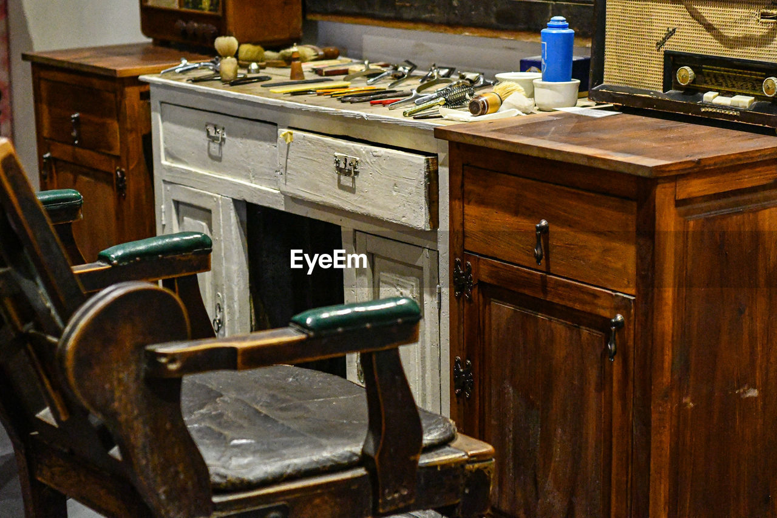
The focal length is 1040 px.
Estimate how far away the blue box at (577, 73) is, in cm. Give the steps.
Opposite edges: (519, 70), (589, 73)
Physical size across the line of sight ≈ 17.4 cm
Size in pixels = √((589 − 519)² + (73 − 70)²) = 70 px
Distance from the camera = focal length × physical size / size in pixels = 1040 × 17.4 / 70 = 258.5 cm
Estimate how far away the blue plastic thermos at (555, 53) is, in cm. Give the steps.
Opposite edges: (557, 15), (557, 82)
Physical size across the line of sight ≈ 15.2 cm
Size in pixels = 82 − 15 = 67 px
Distance from the camera = focal length × physical size / size in pixels = 1040 × 15.2 / 67 = 235.9 cm
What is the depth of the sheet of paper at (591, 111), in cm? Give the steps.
Opposite edges: (554, 108), (620, 112)
Physical size across the line of sight ≈ 14.8 cm
Size in pixels = √((620 − 554)² + (112 − 108)²) = 66 px
Distance from the camera = focal length × physical size / size in pixels = 1040 × 14.8 / 66 = 233.2 cm
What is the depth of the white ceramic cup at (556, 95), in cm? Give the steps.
Opposite edges: (534, 95), (577, 95)
Physical size across the line of sight ≈ 10.1 cm
Size in pixels = 577 − 534 = 43 px
Distance from the camera = focal length × physical size / size in pixels = 1040 × 10.1 / 43 = 244.3 cm
